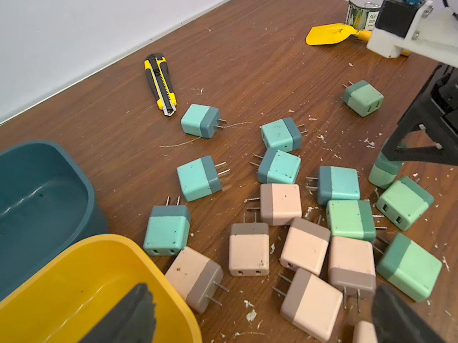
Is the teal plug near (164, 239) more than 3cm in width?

yes

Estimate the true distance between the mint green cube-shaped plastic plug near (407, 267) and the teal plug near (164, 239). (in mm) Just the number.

241

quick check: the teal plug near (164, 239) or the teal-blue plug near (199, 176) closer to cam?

teal plug

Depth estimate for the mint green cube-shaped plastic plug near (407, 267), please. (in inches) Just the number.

10.2

